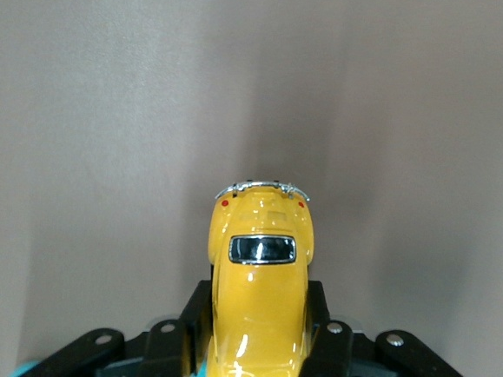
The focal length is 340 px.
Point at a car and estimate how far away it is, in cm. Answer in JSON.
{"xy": [261, 255], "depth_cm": 13.2}
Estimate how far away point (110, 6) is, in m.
0.205
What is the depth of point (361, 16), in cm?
23.1
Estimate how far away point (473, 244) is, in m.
0.282
